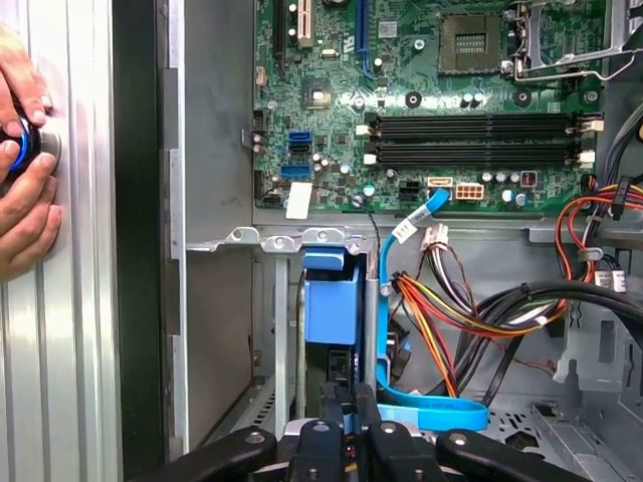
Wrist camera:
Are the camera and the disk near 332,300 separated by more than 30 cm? no
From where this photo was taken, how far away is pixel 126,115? approx. 15.5 cm
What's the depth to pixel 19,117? approx. 32.7 cm
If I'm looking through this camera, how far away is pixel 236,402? approx. 27.8 cm
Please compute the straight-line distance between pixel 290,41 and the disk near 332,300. approx. 22.1 cm
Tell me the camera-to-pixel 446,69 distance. approx. 28.1 cm
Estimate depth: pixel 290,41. approx. 29.5 cm
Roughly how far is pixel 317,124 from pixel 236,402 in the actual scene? approx. 21.1 cm
